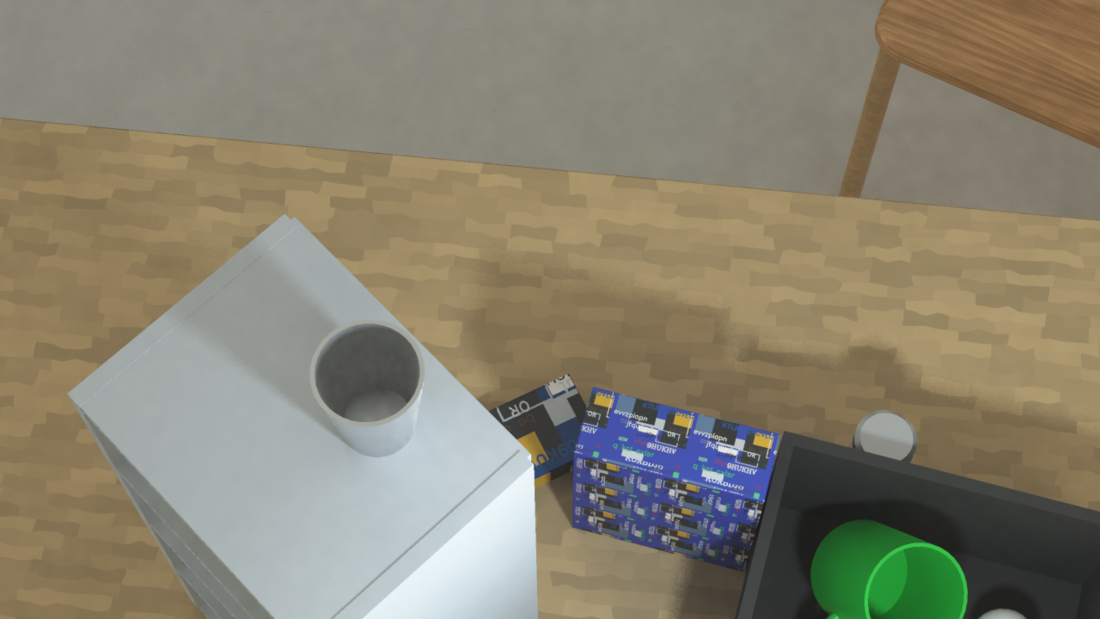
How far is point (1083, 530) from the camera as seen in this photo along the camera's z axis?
5.934ft

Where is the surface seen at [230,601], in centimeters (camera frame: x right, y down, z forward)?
(-24.1, 22.0, 165.4)

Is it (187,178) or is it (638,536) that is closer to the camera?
(638,536)

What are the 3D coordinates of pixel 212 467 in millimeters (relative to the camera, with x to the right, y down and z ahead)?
(-219, 102, 1419)

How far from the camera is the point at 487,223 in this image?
6.803 feet

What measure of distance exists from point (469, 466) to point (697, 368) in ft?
2.06

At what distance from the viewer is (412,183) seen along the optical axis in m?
2.09

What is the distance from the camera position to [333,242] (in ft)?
6.78

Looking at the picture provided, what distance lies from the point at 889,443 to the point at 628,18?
4.187ft

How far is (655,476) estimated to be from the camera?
1.76 metres

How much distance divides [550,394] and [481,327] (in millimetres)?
103

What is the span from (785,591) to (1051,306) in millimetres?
376

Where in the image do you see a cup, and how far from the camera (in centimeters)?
(369,384), 143.0 centimeters

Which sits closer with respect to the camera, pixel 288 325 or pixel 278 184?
pixel 288 325

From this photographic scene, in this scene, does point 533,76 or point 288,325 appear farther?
point 533,76

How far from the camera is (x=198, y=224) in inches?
81.63

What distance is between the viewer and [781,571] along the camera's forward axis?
194.1 centimetres

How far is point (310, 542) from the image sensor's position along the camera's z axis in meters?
1.40
